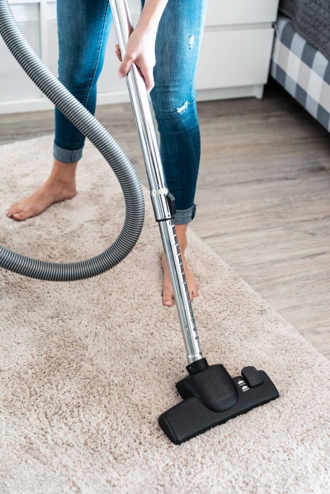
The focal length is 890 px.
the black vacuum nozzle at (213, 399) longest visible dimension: 30 cm
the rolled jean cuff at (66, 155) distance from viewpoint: 293 cm
